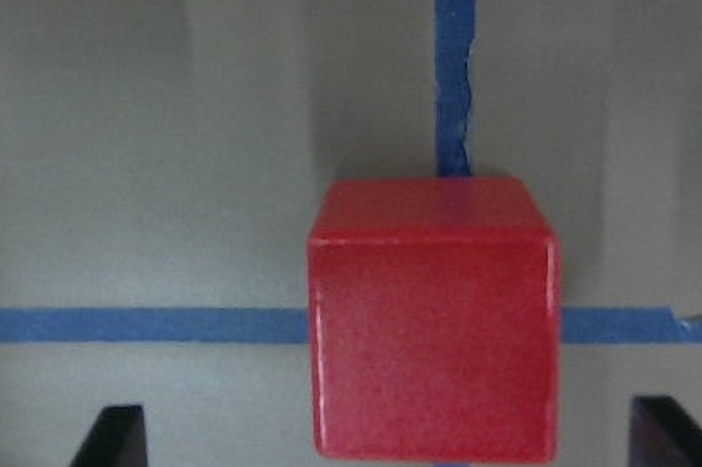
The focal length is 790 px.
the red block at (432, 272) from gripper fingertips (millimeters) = 33
